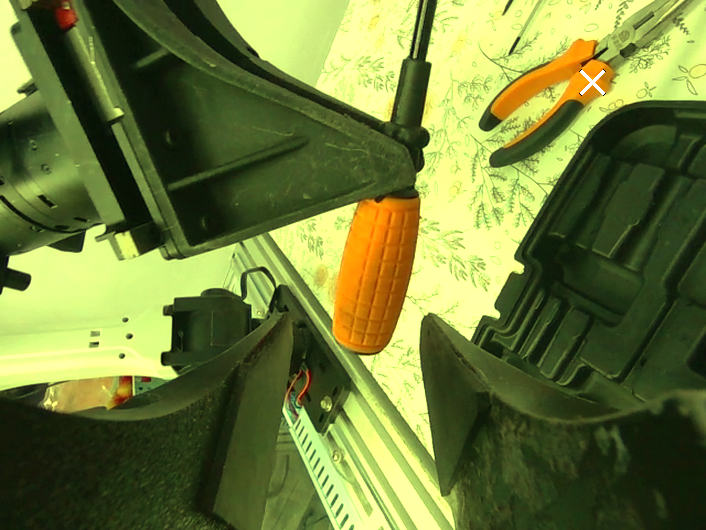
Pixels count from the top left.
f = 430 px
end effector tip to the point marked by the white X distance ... 23.1 centimeters
